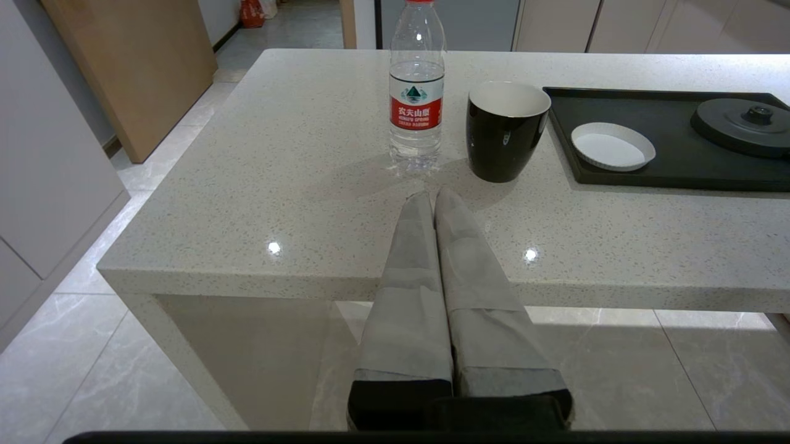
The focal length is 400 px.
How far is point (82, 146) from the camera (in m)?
1.395
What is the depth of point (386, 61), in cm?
77.1
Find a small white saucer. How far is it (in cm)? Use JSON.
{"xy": [613, 147], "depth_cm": 53.1}
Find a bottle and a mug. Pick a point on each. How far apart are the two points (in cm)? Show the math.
Bottle: at (418, 39), depth ≈ 40.4 cm
Mug: at (508, 105), depth ≈ 48.2 cm
Offset in the image plane ≈ 12.2 cm
Depth offset = 48.2 - 40.4 = 7.8 cm
Total distance = sqrt(offset in the image plane^2 + depth offset^2) = sqrt(12.2^2 + 7.8^2) = 14.5 cm
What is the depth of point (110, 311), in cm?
125.8
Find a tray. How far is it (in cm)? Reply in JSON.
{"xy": [692, 164], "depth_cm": 51.3}
